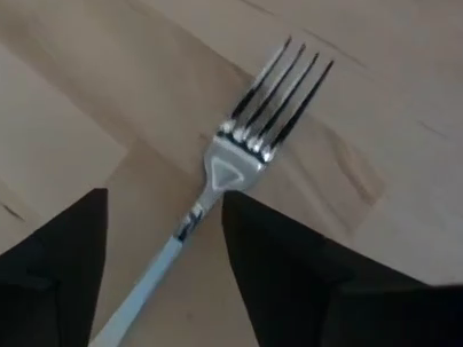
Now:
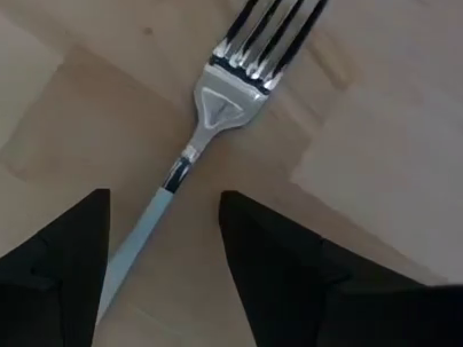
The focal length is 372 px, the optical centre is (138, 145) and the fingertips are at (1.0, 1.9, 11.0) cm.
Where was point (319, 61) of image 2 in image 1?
[345, 171]
